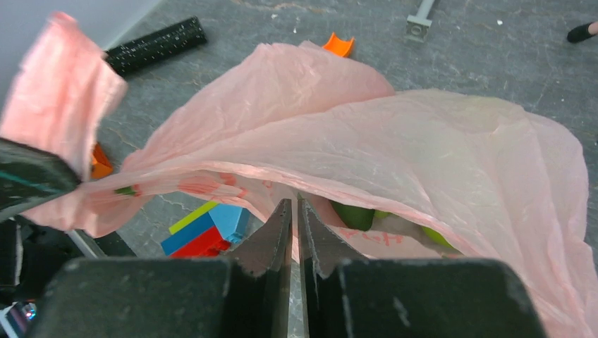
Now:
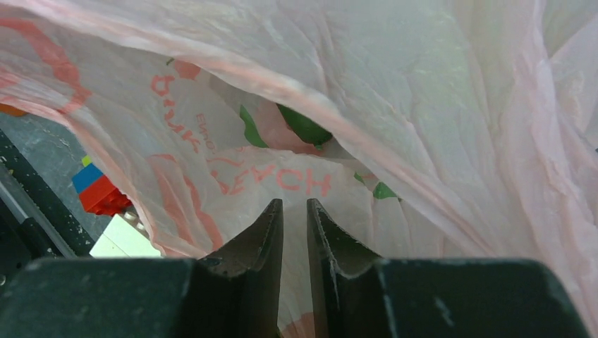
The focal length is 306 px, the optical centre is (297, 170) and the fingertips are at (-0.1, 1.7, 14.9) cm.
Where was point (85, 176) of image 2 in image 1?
[177, 239]
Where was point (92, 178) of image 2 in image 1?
[186, 239]
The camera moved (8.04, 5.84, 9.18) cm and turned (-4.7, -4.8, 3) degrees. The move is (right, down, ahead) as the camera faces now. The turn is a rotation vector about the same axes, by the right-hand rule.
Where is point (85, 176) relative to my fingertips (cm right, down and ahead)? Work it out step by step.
Same point in image 1: (177, 239)
Lens distortion: small
With the camera's turn undone = (177, 239) rotated by (4.7, 4.8, -3) degrees = (210, 217)
Disparity in x = 210 - 85 = 125 px
Pixels from centre = 210 - 297 = -87 px
Depth = (focal length × move right - pixels from centre × move ahead) / disparity = (306 × 8.04 - (-87) × 9.18) / 125 = (2460.24 - (-798.66)) / 125 = 3258.9 / 125 = 26.1 cm
Right of the camera ≈ -18.3 cm
Down from the camera ≈ 0.5 cm
From the fingertips = (right, down, depth) - fingertips = (-18.3, 0.5, 26.1) - (-0.1, 1.7, 14.9) = (-18.2, -1.2, 11.2) cm
Between the fingers? no
